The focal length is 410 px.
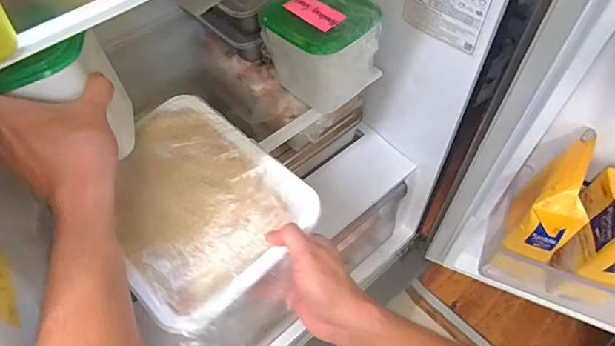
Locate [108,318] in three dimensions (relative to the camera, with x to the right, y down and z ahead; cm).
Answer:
(-14.1, 10.3, 29.2)

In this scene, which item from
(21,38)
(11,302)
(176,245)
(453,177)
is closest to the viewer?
(21,38)

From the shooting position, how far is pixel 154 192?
44.9cm

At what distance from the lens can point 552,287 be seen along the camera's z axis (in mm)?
536

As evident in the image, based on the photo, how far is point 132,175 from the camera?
0.450m

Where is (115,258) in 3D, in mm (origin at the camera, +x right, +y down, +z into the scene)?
(-146, 66, 316)

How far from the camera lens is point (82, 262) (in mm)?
294

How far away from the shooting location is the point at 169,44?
0.736 meters

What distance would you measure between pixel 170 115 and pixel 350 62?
0.750 feet

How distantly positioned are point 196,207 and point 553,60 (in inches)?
15.42

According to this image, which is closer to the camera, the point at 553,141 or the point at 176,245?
the point at 176,245

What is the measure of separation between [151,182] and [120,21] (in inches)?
14.33

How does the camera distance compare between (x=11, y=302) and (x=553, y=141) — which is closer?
(x=11, y=302)

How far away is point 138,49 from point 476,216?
613 mm

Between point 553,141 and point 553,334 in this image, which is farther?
point 553,334

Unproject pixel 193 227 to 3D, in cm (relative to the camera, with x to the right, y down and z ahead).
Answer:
(-12.0, 5.7, 43.4)

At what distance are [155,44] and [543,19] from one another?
1.940 ft

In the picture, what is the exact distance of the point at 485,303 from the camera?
1.296 metres

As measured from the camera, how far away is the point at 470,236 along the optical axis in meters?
0.681

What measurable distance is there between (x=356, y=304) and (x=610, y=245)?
285 mm

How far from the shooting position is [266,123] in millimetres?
676

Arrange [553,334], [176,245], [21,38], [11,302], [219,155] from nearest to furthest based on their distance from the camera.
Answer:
[21,38] < [11,302] < [176,245] < [219,155] < [553,334]

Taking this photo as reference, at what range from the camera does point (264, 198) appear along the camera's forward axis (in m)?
0.454
